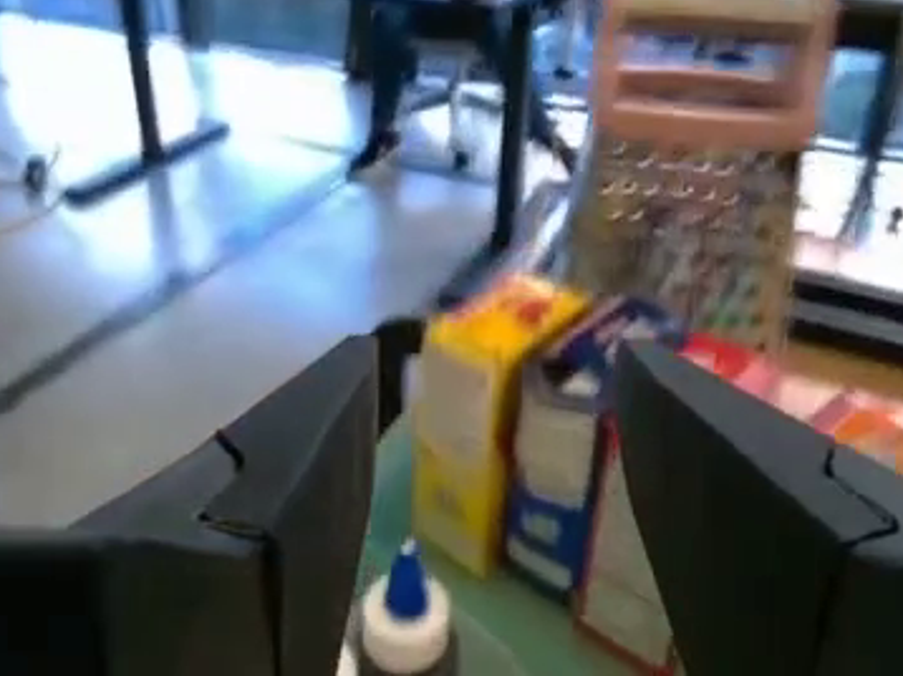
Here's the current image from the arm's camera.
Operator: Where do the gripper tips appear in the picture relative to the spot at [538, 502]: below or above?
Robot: above
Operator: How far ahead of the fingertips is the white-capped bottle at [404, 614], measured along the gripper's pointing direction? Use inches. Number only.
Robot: 4
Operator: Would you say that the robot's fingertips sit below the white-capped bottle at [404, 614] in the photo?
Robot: no
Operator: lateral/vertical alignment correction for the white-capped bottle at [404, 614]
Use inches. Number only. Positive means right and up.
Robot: -1, -6
